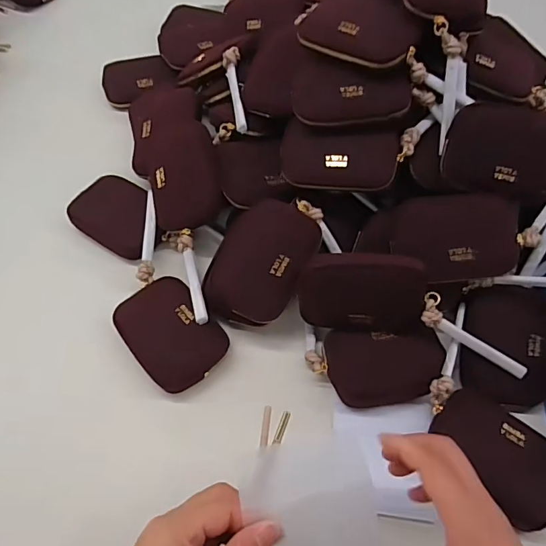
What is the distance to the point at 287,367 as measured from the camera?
454mm

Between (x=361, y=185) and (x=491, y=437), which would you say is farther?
(x=361, y=185)

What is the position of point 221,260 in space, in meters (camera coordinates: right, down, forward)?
(-0.052, -0.012, 0.462)

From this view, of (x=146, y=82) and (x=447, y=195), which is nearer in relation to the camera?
(x=447, y=195)

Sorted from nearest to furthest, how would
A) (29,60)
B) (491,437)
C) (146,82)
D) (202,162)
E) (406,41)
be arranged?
(491,437)
(406,41)
(202,162)
(146,82)
(29,60)

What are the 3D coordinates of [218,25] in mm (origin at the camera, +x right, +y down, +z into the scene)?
(-80, -364, 675)

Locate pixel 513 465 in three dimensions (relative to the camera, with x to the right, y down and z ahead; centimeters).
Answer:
(20.6, 16.5, 37.9)

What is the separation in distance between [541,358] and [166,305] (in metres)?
0.37

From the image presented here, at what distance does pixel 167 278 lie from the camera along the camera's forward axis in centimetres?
49.6

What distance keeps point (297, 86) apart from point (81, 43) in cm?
49.2

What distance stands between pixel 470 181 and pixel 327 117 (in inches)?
6.20

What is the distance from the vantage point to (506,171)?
0.42 meters

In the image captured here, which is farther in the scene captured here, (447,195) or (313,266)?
(447,195)

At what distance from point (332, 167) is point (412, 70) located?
4.67 inches

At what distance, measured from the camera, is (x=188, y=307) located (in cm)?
46.5

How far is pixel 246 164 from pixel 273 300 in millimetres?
164

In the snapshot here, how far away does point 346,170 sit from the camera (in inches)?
17.85

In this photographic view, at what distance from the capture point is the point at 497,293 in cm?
45.5

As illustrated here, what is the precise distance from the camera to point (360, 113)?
455 mm

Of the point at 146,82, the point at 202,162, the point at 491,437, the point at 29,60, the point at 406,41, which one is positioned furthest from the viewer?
the point at 29,60

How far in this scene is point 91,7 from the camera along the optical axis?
0.82 m

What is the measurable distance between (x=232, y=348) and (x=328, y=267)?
0.13 metres

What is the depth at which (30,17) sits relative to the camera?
805 millimetres
